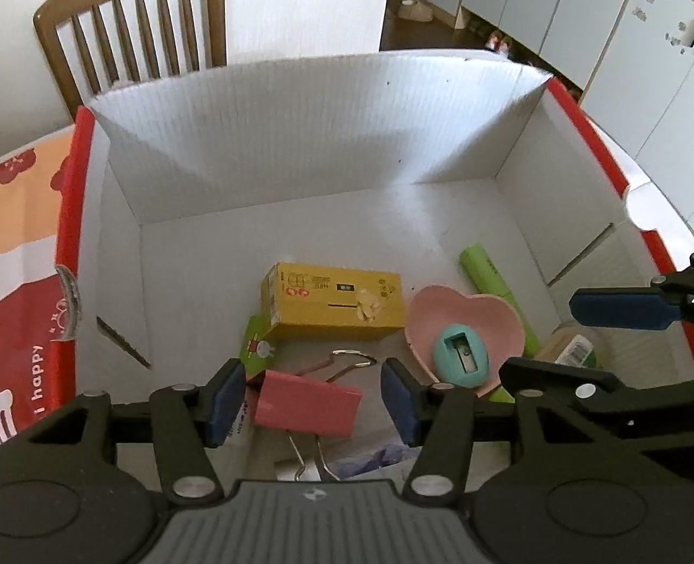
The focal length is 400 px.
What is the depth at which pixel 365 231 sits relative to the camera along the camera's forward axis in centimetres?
26.6

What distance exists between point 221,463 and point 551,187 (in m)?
0.261

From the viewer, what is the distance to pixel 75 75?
0.697 metres

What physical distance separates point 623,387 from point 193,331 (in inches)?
8.27

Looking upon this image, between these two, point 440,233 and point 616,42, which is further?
point 616,42

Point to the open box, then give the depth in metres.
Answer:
[264, 138], 0.214 metres

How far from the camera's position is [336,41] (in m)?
1.094

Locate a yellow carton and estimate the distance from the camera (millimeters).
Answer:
(335, 303), 195 millimeters

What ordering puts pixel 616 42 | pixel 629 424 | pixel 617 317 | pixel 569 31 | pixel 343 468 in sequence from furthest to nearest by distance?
pixel 569 31 > pixel 616 42 > pixel 343 468 > pixel 617 317 > pixel 629 424

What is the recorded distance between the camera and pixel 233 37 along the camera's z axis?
2.985 ft

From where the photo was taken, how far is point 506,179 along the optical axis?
293mm

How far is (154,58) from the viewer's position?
0.821 m

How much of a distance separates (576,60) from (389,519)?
7.363 feet

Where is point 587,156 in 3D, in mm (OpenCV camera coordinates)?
(146, -73, 204)

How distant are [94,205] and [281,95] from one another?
108 mm

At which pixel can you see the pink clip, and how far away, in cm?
[308, 411], 17.6 cm

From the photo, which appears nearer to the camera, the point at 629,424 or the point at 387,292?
the point at 629,424

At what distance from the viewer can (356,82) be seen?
19.8 centimetres

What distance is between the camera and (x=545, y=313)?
25.7cm

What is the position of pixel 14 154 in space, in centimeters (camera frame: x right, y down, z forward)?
(-31.4, -12.1, 27.5)
